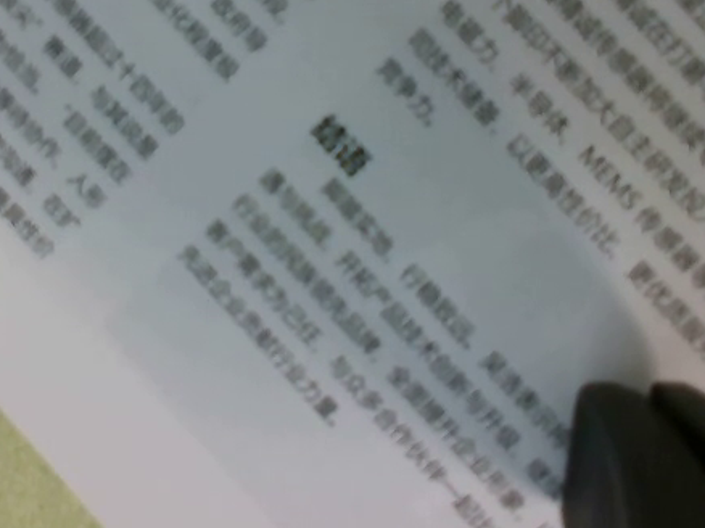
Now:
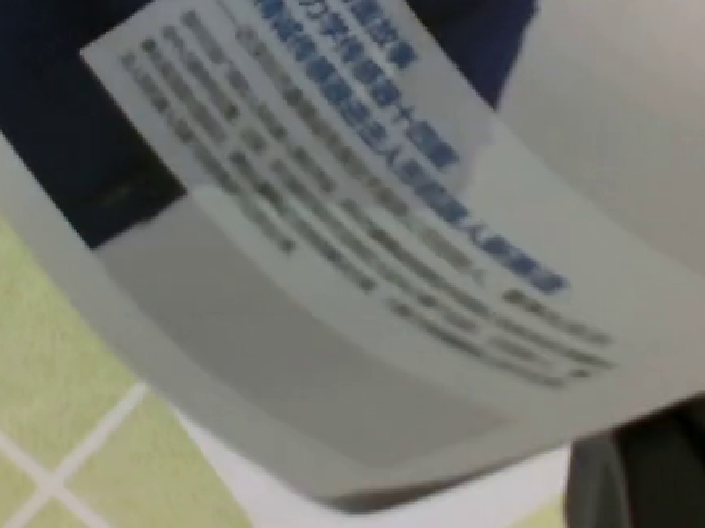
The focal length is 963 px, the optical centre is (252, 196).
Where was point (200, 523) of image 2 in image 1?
out of view
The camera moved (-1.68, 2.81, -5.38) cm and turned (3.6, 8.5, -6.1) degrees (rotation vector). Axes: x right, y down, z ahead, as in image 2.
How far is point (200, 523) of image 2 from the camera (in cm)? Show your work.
Same point in image 1: out of view, so can't triangulate
Depth ≈ 19.2 cm
